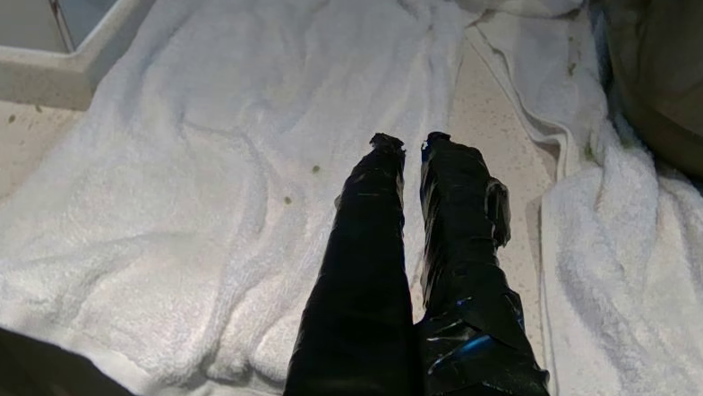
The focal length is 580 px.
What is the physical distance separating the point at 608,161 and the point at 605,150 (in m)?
0.02

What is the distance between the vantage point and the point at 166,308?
34.3cm

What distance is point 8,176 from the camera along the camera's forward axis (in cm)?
41.3

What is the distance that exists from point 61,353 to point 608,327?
392 mm

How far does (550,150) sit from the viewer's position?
1.517ft

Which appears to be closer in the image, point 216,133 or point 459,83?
point 216,133

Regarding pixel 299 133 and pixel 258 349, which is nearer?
pixel 258 349

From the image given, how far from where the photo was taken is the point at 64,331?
33.8 centimetres

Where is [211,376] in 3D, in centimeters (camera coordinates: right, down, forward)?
(-8.3, 10.6, 34.1)

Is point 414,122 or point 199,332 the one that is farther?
point 414,122

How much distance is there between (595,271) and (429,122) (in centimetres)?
17.5

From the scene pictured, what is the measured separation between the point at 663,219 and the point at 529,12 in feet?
0.89

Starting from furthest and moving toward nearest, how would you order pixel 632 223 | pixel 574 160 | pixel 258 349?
1. pixel 574 160
2. pixel 632 223
3. pixel 258 349

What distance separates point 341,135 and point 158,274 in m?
0.17

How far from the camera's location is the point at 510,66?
53.2 centimetres

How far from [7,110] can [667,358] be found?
1.631ft

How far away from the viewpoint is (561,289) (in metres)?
0.36

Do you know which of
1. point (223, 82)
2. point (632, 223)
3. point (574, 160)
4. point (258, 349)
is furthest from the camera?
point (223, 82)

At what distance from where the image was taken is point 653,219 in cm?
38.9

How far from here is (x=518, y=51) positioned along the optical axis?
1.787 feet

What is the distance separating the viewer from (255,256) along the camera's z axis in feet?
1.21

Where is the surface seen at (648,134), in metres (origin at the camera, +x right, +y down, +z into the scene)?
(0.205, -0.043, 0.408)

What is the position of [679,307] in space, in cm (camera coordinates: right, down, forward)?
(20.1, 6.8, 36.1)
